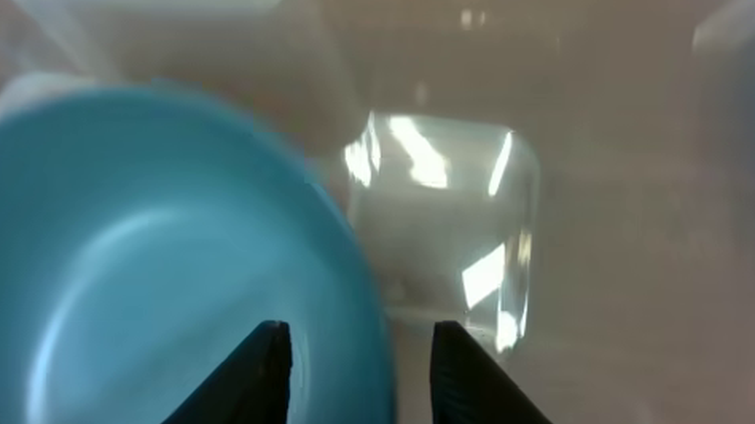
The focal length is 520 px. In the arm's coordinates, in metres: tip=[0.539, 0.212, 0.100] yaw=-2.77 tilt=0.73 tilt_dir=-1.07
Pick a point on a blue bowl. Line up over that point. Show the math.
Blue bowl: at (120, 228)
Spot straight below the gripper: (374, 339)
Gap right in the picture ~ -0.083 m
Gap up in the picture ~ 0.033 m
Picture right, in the arm's axes = (cos(yaw), sin(yaw)) = (cos(-2.77), sin(-2.77)) = (-0.932, -0.363)
Picture up, in the arm's axes = (-sin(yaw), cos(yaw)) = (0.363, -0.932)
Move = gap right * picture right + gap up * picture up = -0.083 * (-0.932, -0.363) + 0.033 * (0.363, -0.932) = (0.089, -0.001) m
Target = tip + move = (0.539, 0.212) + (0.089, -0.001) = (0.628, 0.211) m
Length of the move = sqrt(0.089**2 + (-0.001)**2) = 0.089 m
Lined up to begin with (within 0.02 m)? 0.089 >= 0.02, so no
